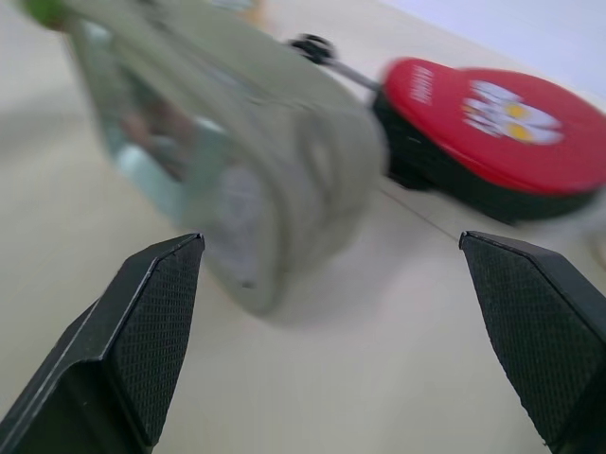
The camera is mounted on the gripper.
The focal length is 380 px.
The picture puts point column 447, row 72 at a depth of 40.5 cm.
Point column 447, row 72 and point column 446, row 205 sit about 15.3 cm from each other.
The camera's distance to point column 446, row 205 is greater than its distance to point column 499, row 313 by 28.5 cm.
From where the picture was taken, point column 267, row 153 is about 17.5 cm away.
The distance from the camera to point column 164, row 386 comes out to 7.2 cm.
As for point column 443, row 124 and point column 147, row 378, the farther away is point column 443, row 124.
